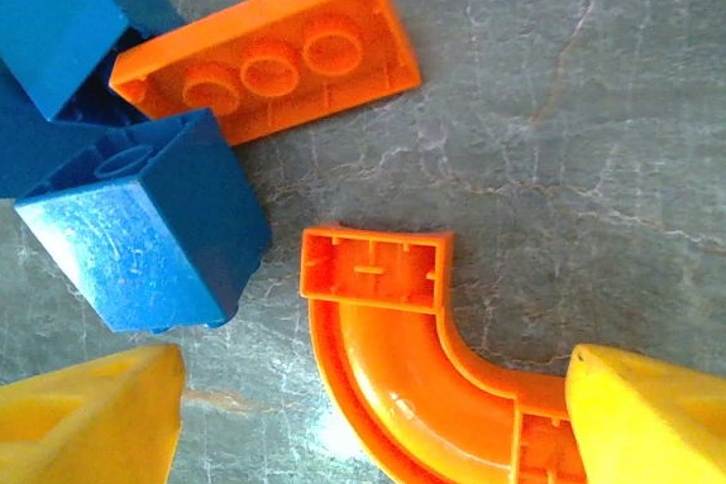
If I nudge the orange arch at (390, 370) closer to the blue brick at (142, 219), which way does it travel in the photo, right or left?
Left.
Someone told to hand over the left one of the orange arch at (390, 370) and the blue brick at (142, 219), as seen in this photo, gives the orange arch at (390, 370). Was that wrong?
Yes.
